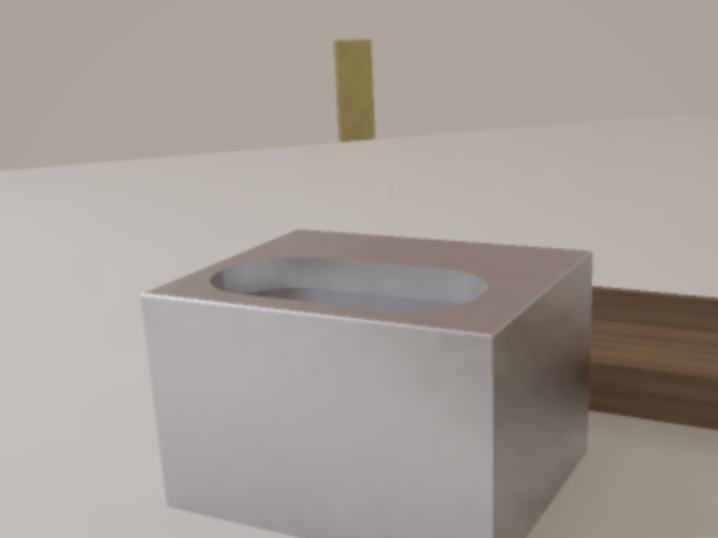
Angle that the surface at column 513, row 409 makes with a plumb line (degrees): 0°
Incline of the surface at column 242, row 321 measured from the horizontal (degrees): 90°
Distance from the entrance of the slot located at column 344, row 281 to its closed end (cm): 1.1 cm
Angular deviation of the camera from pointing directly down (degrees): 75°
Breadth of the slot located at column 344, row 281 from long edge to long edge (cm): 4.5 cm
